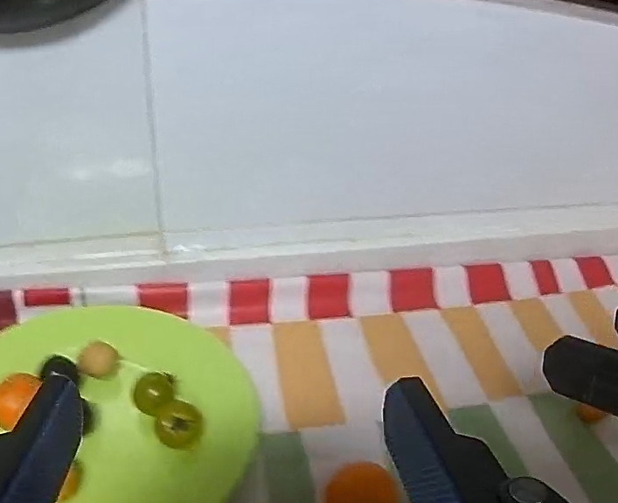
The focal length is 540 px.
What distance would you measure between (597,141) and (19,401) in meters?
0.527

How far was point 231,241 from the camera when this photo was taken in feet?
1.399

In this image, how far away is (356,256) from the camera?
44.4 cm

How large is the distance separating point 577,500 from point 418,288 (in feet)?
0.740

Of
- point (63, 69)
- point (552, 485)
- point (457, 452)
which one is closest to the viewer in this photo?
point (457, 452)

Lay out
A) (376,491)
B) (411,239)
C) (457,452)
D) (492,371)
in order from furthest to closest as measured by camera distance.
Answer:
(411,239), (492,371), (376,491), (457,452)

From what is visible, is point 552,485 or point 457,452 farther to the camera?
point 552,485

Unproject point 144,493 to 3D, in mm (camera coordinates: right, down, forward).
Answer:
(-89, 138, 272)

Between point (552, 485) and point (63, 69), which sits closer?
point (552, 485)

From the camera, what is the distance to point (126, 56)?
332 mm

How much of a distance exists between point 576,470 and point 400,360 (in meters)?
0.154

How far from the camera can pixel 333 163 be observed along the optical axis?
41.2 cm

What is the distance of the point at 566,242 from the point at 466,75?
20.7 centimetres

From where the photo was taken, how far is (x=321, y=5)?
346 millimetres

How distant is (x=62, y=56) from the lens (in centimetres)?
32.0

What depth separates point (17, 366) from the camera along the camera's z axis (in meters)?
0.334

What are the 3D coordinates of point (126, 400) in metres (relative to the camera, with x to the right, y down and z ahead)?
(-0.119, 0.099, 0.331)

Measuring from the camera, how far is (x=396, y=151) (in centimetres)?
41.9

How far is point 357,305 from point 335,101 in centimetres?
16.5

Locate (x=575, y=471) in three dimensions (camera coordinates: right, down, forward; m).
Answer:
(0.180, 0.142, 0.301)

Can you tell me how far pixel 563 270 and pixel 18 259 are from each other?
49.4 centimetres

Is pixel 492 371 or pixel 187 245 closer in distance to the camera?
pixel 492 371

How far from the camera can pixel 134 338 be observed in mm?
372
